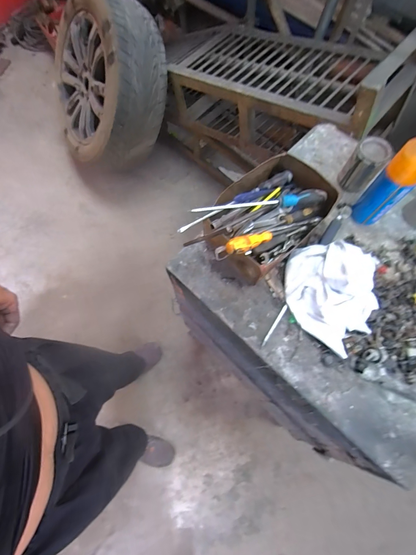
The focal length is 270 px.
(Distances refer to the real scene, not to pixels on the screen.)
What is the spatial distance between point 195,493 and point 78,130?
68.88 inches

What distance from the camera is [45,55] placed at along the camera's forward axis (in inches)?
72.79

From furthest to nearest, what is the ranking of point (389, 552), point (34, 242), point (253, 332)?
point (34, 242) → point (389, 552) → point (253, 332)

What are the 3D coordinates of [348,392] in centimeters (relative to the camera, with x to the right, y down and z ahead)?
(26.7, 21.9, 53.3)

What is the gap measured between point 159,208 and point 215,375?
36.63 inches

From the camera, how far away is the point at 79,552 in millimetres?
1059

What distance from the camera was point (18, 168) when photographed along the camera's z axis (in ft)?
5.192

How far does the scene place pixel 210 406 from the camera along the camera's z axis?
121.7 cm

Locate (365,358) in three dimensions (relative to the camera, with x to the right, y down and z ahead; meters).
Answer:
(0.302, 0.157, 0.542)

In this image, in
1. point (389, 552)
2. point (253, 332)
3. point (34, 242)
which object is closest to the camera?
point (253, 332)

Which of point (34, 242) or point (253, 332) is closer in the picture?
point (253, 332)

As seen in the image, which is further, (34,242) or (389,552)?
(34,242)

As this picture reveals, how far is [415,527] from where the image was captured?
3.479ft

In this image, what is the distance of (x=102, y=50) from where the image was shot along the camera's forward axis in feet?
3.578

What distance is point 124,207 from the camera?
1518 millimetres

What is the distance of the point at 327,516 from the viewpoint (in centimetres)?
108.2

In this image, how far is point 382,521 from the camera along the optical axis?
1064 mm

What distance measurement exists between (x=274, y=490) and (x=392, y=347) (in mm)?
911

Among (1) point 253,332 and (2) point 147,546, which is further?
(2) point 147,546

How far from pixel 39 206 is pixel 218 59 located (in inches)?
47.49

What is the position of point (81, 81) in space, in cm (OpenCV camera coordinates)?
(-61.2, -94.6, 130.5)

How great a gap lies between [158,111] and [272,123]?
58.7 cm

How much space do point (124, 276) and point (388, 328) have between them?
116.1cm
